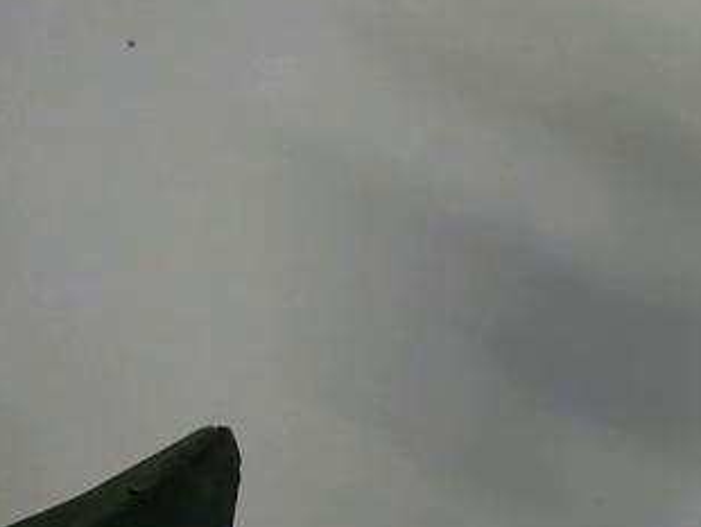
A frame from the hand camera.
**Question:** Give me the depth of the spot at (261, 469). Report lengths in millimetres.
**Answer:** Roughly 357mm.

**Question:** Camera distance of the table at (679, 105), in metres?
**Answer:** Roughly 0.265m.

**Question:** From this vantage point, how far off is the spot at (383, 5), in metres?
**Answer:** Roughly 0.317m.

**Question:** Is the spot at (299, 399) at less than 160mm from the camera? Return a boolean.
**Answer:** False

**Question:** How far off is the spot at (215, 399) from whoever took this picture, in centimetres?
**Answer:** Roughly 36.6cm.

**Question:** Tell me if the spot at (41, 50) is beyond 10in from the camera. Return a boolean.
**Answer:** True

